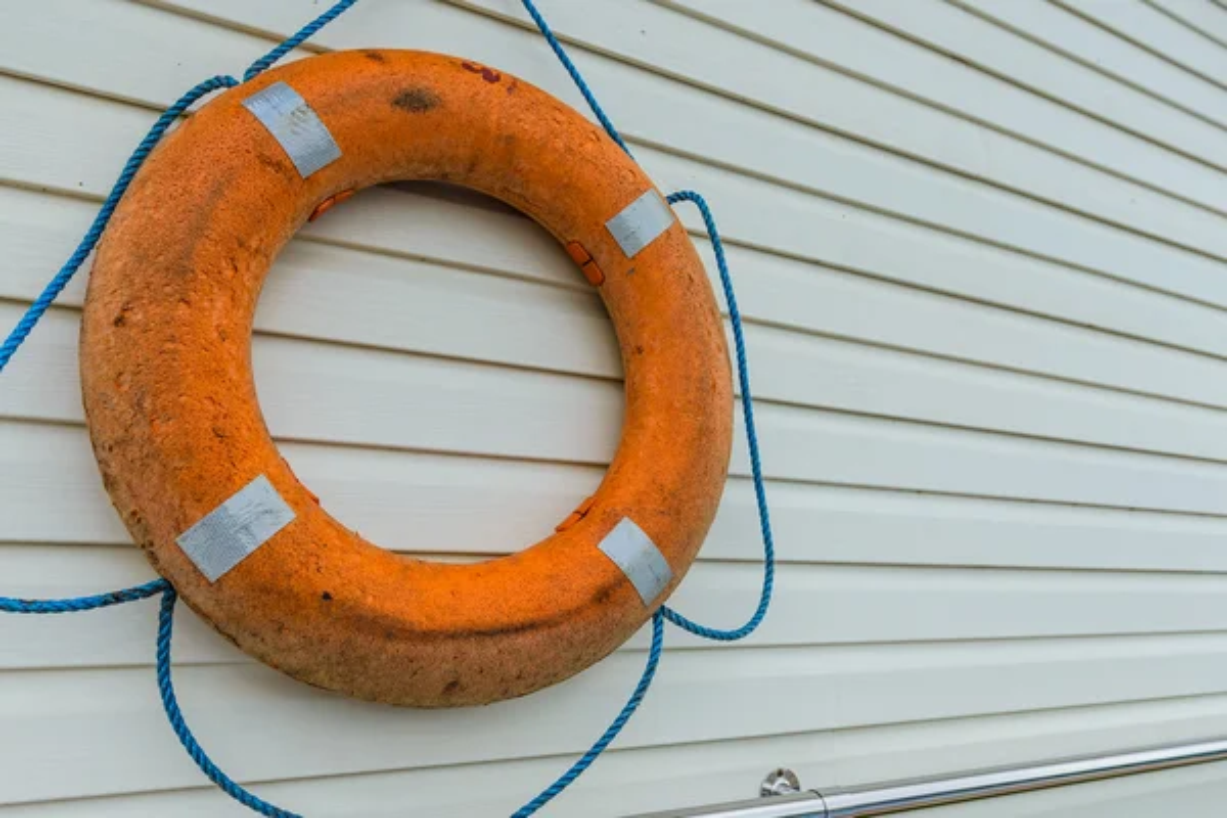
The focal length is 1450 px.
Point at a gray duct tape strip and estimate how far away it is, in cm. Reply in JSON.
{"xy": [236, 528], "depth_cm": 143.7}
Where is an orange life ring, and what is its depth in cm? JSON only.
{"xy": [236, 463], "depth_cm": 144.5}
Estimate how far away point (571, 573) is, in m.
1.612
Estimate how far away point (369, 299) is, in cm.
167.8
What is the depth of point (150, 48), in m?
1.579
